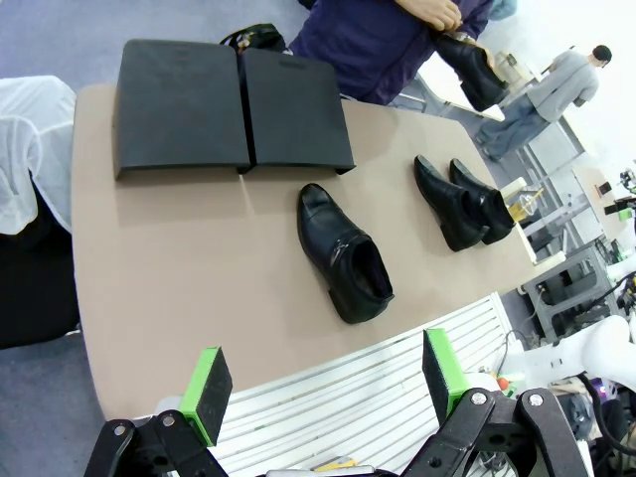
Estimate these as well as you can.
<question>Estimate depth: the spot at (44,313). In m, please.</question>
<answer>0.767</answer>
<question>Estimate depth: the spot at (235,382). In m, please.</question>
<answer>0.483</answer>
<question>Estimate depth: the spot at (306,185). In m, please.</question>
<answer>0.706</answer>
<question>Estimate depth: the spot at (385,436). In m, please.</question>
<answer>0.701</answer>
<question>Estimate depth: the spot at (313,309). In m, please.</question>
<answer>0.598</answer>
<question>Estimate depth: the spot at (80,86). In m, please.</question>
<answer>1.486</answer>
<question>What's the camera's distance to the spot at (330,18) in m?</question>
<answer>0.775</answer>
